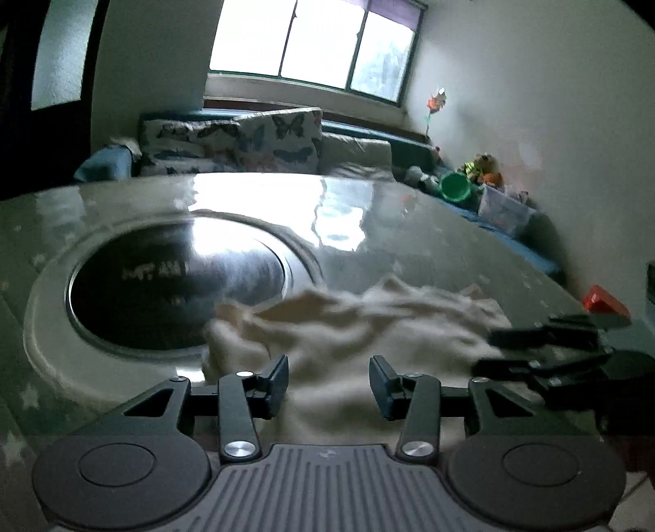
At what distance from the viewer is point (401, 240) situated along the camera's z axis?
43.3cm

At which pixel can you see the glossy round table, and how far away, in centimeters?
[409, 213], 56.2 centimeters

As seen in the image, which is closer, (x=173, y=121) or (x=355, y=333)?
(x=355, y=333)

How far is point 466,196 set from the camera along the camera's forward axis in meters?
1.91

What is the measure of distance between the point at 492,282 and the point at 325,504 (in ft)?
1.39

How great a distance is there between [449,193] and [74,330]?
2.25 m

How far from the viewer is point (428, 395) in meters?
0.09

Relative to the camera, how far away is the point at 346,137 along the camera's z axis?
1.90 m

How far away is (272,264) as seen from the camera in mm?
312

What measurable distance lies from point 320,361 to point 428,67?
10.225 feet

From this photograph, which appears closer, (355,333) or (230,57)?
(355,333)

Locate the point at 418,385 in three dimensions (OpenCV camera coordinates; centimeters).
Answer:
(3.2, 3.6, 10.3)

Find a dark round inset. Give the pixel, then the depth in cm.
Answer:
[176,287], 24.8 cm

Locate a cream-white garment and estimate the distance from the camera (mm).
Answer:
(355, 327), 219 mm

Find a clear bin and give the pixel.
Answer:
(503,209)

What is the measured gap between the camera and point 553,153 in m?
1.43

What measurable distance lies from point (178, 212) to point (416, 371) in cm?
35.4

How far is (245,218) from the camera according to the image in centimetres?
38.9

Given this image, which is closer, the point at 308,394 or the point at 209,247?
the point at 308,394

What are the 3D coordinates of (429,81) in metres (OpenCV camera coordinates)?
(0.951, -1.941, 2.264)

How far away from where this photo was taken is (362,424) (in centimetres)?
15.4
